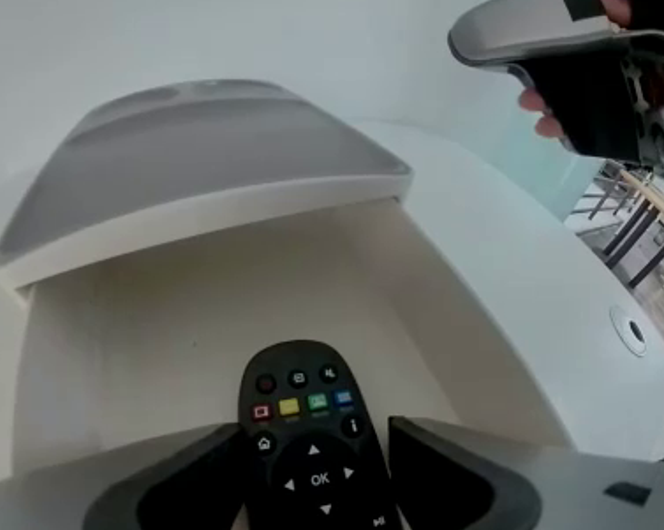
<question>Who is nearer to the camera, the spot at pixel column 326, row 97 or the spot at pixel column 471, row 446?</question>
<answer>spot at pixel column 471, row 446</answer>
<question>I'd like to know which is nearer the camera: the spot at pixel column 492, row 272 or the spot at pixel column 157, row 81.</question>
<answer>spot at pixel column 492, row 272</answer>
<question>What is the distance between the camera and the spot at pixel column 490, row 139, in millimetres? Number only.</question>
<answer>602</answer>
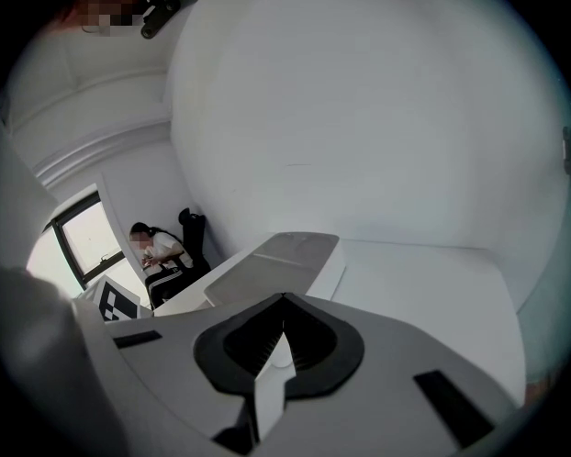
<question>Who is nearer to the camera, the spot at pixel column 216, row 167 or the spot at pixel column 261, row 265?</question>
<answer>spot at pixel column 261, row 265</answer>
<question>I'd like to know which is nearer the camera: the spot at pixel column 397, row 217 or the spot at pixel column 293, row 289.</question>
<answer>spot at pixel column 293, row 289</answer>
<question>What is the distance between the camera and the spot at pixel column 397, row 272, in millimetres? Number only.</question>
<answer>241</answer>
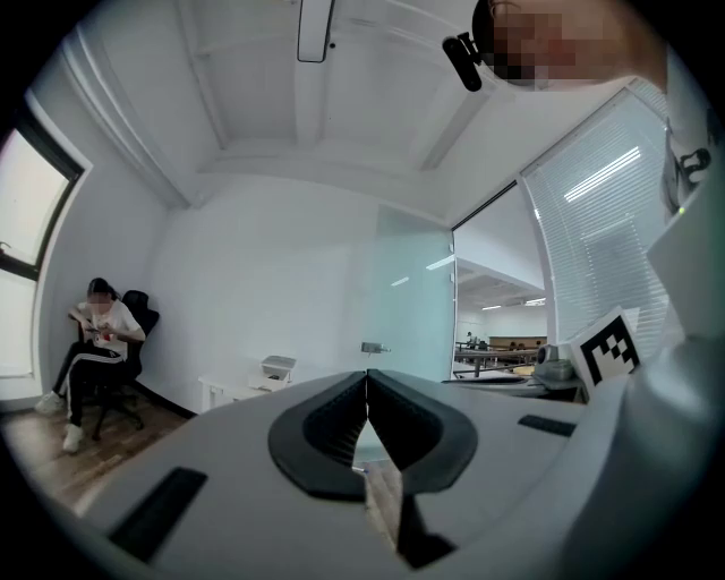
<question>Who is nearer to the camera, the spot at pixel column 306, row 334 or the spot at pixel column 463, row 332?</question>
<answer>spot at pixel column 306, row 334</answer>
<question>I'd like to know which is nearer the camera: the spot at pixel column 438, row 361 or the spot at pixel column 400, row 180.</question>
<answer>spot at pixel column 438, row 361</answer>
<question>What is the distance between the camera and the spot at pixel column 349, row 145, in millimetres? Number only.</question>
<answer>1889</answer>
